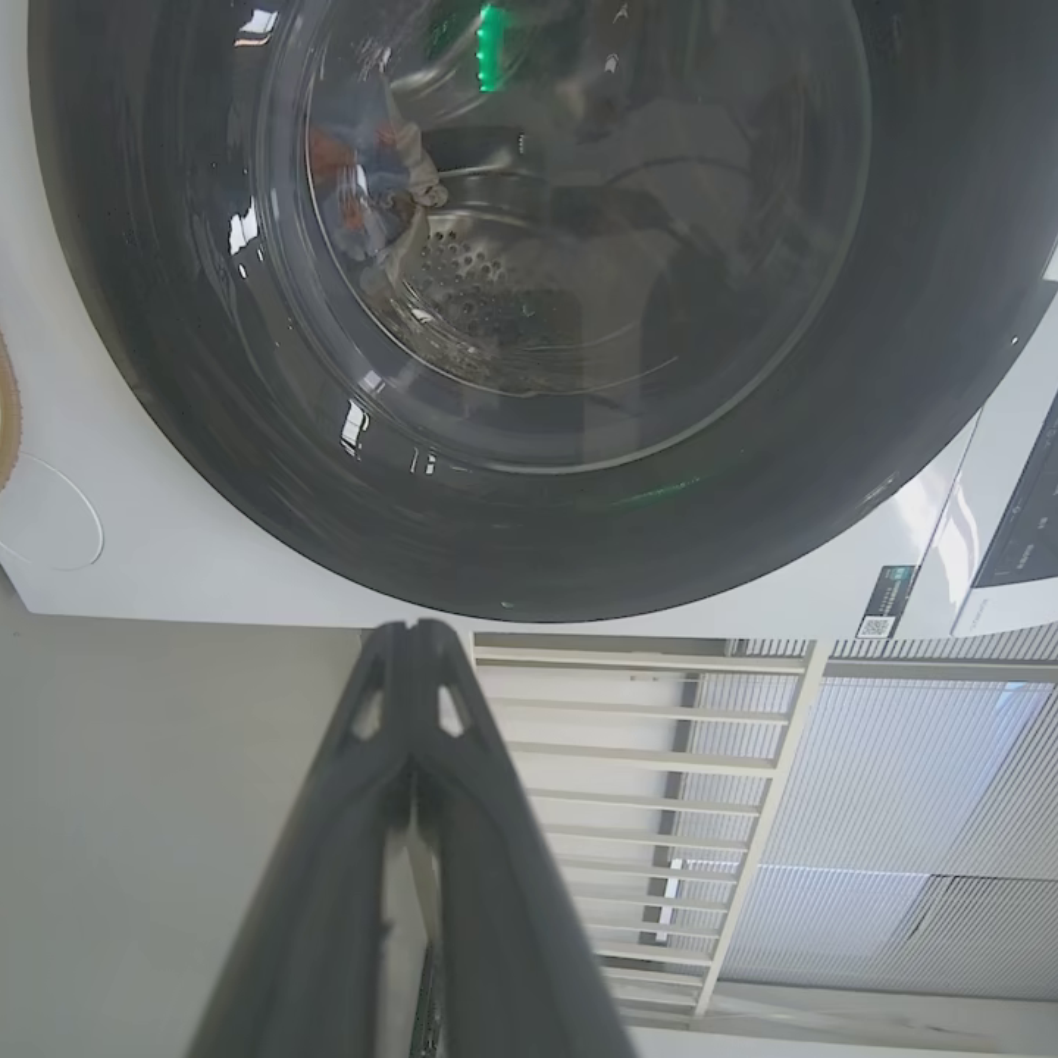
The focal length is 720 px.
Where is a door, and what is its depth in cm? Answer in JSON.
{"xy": [197, 366], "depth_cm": 38.8}
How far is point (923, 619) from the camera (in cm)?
45.5
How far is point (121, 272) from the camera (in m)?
0.357
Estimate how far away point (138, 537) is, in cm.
50.7
